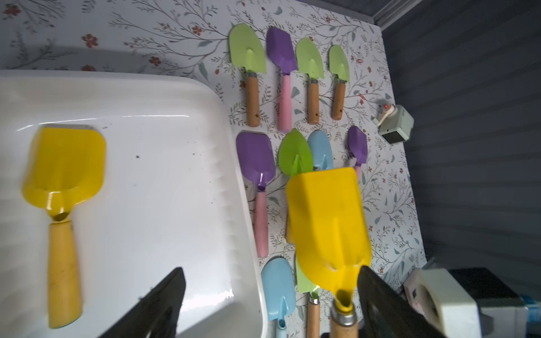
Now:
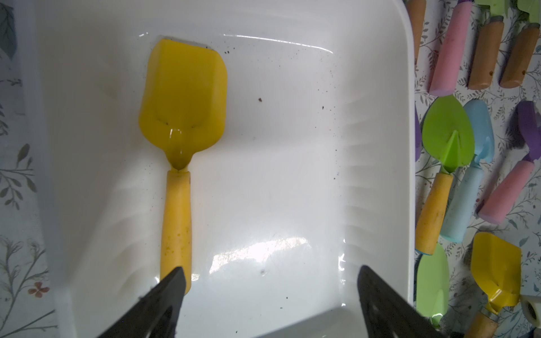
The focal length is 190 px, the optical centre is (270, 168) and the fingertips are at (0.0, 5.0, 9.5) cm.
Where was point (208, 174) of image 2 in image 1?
[93, 219]
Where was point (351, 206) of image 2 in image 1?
[227, 220]
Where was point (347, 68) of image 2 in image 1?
[205, 125]
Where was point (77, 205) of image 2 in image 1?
out of view
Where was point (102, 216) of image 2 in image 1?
out of view
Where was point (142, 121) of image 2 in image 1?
[24, 191]
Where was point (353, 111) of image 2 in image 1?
[216, 153]
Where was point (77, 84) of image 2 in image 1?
out of view
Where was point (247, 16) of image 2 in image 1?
[111, 103]
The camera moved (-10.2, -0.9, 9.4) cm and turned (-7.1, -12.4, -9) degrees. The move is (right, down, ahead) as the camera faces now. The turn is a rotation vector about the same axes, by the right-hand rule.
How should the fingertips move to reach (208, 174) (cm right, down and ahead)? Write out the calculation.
Match in image 1: (93, 219)
Lens distortion: small
Without the rotation = (93, 219) rotated by (7.1, 12.4, 9) degrees = (157, 168)
Disparity in x = 157 - 208 = -51 px
Pixels from centre = 157 - 270 = -113 px
Depth = (focal length * move right - pixels from centre * move ahead) / disparity = (190 * (-10.2) - (-113) * 9.4) / (-51) = (-1938 - (-1062.2)) / (-51) = -875.8 / (-51) = 17.2 cm
Right of the camera = (x - centre x) * depth / focal length = (208 - 270) * 17.2 / 190 = -5.6 cm
Down from the camera = (y - centre y) * depth / focal length = (174 - 168) * 17.2 / 190 = 0.5 cm
Offset = (right, down, depth) - fingertips = (-5.6, 0.5, 17.2) - (0.0, 5.0, 9.5) = (-5.6, -4.5, 7.7) cm
Between the fingers? no
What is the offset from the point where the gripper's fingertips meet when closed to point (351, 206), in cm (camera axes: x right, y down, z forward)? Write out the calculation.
Match in image 1: (227, 220)
Lens distortion: small
Without the rotation = (227, 220) rotated by (7.1, 12.4, 9) degrees = (264, 191)
Disparity in x = 264 - 351 = -87 px
Pixels from centre = 264 - 270 = -6 px
Depth = (focal length * move right - pixels from centre * move ahead) / disparity = (190 * (-10.2) - (-6) * 9.4) / (-87) = (-1938 - (-56.4)) / (-87) = -1881.6 / (-87) = 21.6 cm
Right of the camera ~ 9.2 cm
Down from the camera ~ 4.0 cm
Offset = (right, down, depth) - fingertips = (9.2, 4.0, 21.6) - (0.0, 5.0, 9.5) = (9.2, -1.0, 12.1) cm
Between the fingers? no
